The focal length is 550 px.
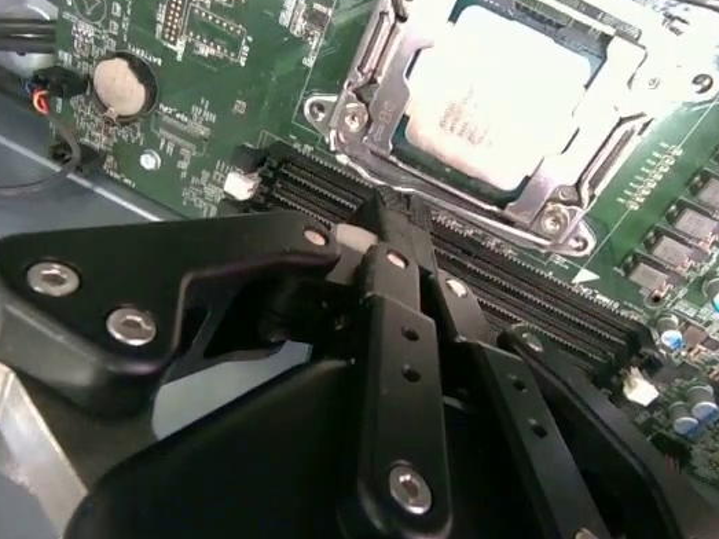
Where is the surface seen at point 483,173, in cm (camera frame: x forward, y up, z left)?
(16.4, 2.9, -3.7)

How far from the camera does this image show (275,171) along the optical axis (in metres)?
0.180

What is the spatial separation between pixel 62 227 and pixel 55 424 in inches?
5.52

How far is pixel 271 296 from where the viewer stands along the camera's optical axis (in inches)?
4.12

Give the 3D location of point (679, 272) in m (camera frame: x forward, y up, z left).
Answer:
(0.171, -0.001, -0.101)

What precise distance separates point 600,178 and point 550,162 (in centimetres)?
1.6

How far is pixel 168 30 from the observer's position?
0.570ft

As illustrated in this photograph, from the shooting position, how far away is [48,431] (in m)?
0.064

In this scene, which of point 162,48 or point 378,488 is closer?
point 378,488

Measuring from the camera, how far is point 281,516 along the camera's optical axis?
0.061 metres

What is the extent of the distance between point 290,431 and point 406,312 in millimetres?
34

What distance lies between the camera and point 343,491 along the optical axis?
0.064 meters

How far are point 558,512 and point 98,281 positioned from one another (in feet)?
0.220

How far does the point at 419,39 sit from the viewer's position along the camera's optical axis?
150 mm

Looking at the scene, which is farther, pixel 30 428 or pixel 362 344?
pixel 362 344

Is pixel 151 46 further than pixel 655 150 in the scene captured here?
Yes

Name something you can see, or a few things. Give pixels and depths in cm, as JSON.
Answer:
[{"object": "pale silvery cpu", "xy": [495, 95], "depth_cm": 15.1}]

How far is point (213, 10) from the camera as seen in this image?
0.547 feet
